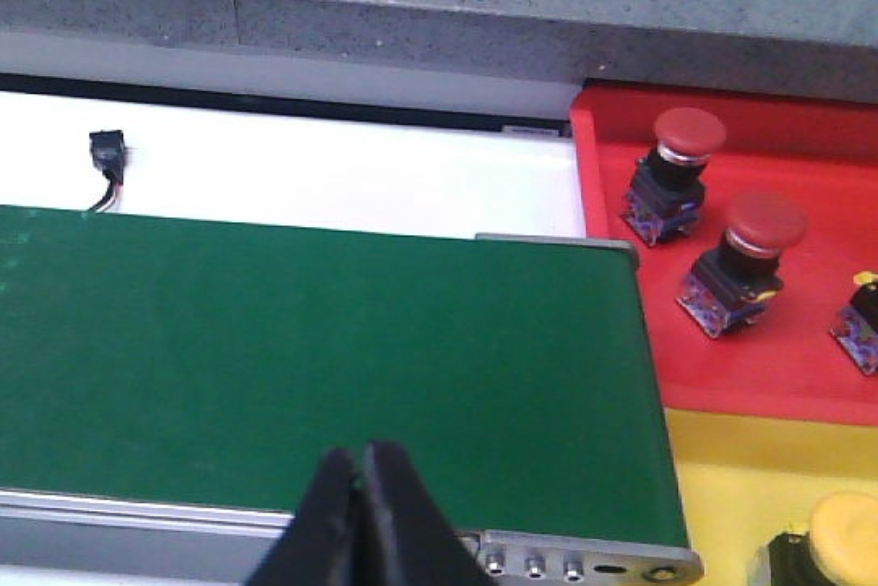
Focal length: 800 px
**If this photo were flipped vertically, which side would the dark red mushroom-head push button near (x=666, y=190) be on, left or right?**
right

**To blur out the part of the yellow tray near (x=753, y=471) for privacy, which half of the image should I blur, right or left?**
right

